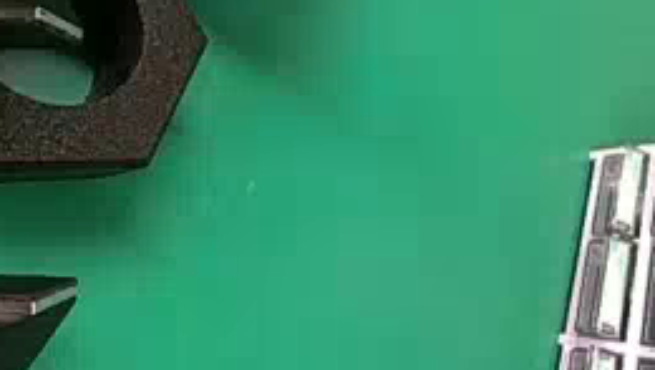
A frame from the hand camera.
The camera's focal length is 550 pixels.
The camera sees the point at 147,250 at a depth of 21.2 centimeters.
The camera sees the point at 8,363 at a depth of 11.3 centimeters.
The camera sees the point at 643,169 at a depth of 42.6 centimeters.
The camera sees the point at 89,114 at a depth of 16.1 centimeters.
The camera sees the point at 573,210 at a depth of 44.6 centimeters.
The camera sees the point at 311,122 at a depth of 27.1 centimeters.
